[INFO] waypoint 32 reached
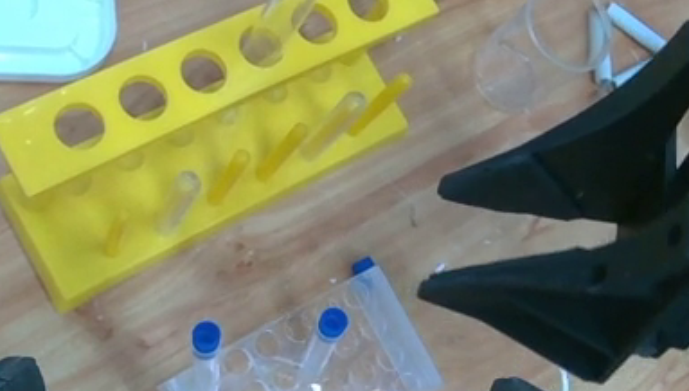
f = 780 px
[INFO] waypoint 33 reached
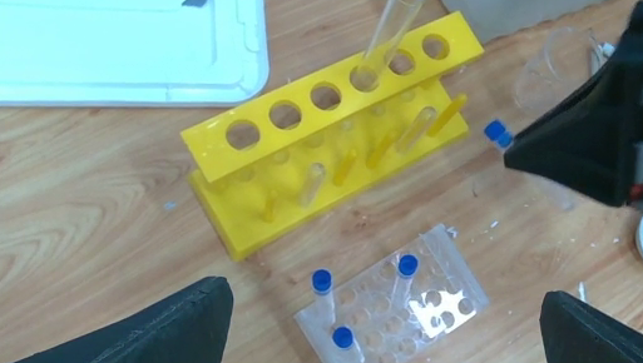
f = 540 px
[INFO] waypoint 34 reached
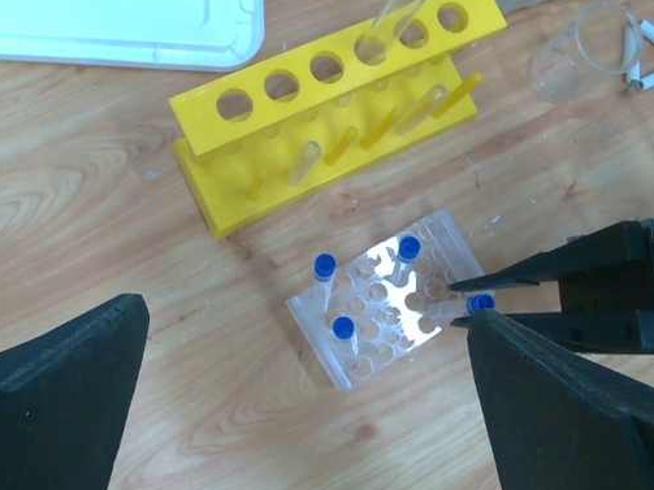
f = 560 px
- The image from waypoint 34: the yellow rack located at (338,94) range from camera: 351 millimetres
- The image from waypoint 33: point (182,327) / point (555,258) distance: 426 millimetres
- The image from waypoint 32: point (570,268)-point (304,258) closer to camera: point (570,268)
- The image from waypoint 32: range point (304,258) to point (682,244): 242 millimetres
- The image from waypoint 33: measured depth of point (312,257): 438 millimetres
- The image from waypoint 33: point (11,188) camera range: 424 millimetres
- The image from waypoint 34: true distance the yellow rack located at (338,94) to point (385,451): 259 millimetres
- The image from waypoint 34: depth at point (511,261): 459 millimetres
